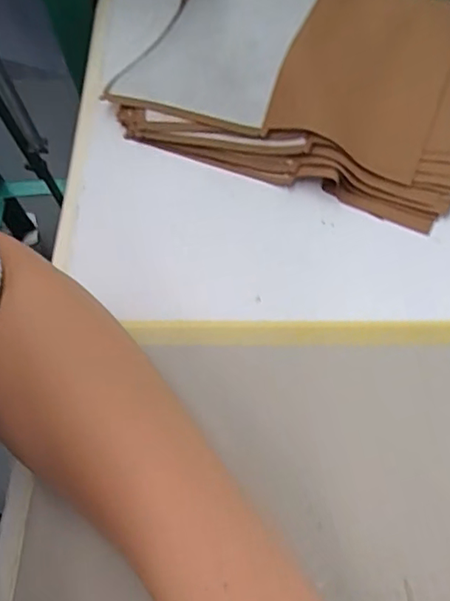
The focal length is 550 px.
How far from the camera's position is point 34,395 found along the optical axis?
23.2 cm

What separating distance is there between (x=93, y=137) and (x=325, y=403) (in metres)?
0.24

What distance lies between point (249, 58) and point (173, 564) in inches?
13.10

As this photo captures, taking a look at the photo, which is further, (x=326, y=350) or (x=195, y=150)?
(x=195, y=150)

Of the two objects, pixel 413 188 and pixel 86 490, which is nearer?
pixel 86 490

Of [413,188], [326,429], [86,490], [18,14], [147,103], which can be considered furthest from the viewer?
[18,14]

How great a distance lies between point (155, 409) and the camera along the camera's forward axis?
239mm

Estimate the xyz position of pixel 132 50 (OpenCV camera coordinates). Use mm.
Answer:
(-65, -178, 434)

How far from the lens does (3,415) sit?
239 mm

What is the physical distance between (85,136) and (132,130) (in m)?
0.03

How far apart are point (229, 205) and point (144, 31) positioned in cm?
16.6

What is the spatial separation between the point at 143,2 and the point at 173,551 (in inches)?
17.05

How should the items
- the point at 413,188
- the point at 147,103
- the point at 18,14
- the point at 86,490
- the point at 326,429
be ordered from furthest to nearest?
the point at 18,14, the point at 147,103, the point at 413,188, the point at 326,429, the point at 86,490

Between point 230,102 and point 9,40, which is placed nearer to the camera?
point 230,102

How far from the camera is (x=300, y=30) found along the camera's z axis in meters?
0.39

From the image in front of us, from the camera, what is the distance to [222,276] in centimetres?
38.4

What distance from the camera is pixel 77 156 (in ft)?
1.28

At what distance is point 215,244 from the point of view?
38.1 cm

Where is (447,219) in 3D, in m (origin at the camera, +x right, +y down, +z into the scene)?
(0.141, -0.051, 0.347)

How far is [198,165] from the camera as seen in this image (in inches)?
15.25

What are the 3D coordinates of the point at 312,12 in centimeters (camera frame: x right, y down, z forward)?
(6.2, -19.6, 40.5)

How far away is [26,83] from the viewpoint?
1029 millimetres

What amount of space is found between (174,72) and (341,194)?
0.15m
